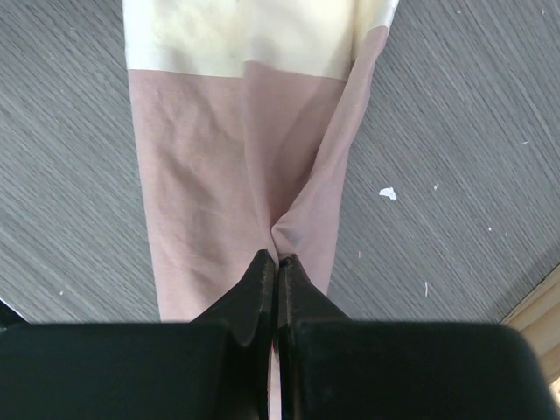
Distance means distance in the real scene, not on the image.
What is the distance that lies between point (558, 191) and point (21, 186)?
289 millimetres

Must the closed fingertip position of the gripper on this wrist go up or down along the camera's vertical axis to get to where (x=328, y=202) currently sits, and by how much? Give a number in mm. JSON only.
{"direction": "up", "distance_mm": 24}

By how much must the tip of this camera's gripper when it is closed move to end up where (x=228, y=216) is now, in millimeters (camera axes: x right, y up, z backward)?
(-24, 17, -43)

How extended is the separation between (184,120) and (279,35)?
5.9cm

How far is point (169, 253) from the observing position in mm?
191

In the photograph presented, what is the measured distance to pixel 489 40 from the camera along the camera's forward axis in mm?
191

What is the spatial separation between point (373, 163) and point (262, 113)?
6.4 centimetres

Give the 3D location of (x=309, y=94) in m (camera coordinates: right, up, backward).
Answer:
(0.014, 0.056, -0.183)

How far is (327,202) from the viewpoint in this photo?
18.7 cm

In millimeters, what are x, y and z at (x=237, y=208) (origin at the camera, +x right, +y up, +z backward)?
(-21, 1, -192)

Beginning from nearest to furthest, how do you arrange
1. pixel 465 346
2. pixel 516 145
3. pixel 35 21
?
pixel 465 346 < pixel 35 21 < pixel 516 145

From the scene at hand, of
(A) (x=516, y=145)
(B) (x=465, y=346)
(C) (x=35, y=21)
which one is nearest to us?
(B) (x=465, y=346)

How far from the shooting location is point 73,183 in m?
0.184

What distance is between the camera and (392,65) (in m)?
0.188

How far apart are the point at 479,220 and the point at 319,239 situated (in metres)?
0.098

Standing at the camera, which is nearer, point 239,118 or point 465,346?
point 465,346

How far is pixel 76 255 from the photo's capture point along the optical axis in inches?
7.58

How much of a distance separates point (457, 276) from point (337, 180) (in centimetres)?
10.0

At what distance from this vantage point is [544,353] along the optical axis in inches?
7.92

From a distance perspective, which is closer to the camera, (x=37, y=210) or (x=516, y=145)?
(x=37, y=210)

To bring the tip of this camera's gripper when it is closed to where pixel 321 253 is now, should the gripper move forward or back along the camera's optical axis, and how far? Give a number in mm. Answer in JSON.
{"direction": "forward", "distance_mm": 44}

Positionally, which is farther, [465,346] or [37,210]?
[37,210]

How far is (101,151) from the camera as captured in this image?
182mm

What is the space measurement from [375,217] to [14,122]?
0.602 ft

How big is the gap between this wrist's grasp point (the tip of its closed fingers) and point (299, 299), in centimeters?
5.6

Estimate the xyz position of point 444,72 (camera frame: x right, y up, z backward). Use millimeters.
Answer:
(84, 70, -193)

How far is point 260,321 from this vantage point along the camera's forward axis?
3.15 inches
